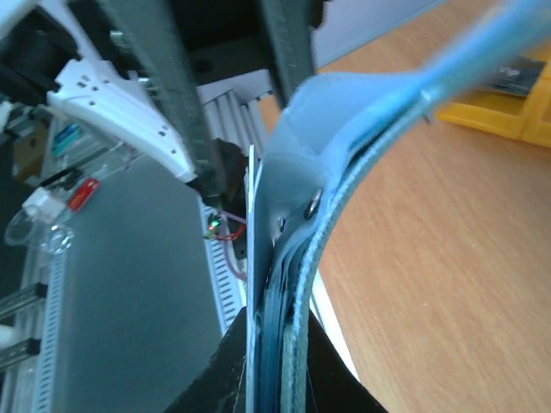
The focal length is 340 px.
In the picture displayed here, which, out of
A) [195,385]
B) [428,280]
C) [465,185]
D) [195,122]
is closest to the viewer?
[195,385]

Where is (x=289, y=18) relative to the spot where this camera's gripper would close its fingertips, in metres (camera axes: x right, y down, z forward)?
(0.004, -0.087, 0.002)

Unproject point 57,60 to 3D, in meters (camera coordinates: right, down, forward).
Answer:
(-0.246, -0.164, 0.382)

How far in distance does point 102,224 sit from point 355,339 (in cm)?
57.1

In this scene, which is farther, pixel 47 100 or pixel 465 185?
pixel 465 185

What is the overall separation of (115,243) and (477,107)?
0.68m

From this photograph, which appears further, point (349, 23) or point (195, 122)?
point (349, 23)

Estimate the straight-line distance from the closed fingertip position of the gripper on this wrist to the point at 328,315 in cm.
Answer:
39.3

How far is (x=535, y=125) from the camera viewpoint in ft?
1.40

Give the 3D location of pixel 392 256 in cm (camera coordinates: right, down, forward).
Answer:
(16.4, 7.3, 46.6)

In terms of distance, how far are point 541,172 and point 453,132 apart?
5.01 inches

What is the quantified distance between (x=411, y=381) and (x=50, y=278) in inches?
28.03

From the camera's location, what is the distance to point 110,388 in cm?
53.5

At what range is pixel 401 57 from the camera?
0.63 metres

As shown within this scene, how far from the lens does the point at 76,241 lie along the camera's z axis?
2.410 ft

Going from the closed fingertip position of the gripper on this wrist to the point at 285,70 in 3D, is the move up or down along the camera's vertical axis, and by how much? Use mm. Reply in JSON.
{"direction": "up", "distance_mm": 73}

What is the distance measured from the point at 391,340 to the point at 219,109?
57.6 cm

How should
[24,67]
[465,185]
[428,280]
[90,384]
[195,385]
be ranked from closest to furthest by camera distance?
[195,385] < [24,67] < [428,280] < [465,185] < [90,384]

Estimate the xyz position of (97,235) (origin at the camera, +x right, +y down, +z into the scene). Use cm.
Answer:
(-37.3, 6.7, 71.7)

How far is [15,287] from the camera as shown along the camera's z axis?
2.440 feet

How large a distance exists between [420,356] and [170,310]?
1.255 feet

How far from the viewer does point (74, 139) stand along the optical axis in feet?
3.06

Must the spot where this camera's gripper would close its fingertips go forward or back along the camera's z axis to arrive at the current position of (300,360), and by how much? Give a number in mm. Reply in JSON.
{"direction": "back", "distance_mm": 32}

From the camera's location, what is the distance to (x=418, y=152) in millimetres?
523

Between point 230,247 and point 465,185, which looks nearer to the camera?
point 465,185

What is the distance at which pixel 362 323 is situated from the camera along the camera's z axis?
1.446 feet

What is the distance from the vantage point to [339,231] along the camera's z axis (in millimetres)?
513
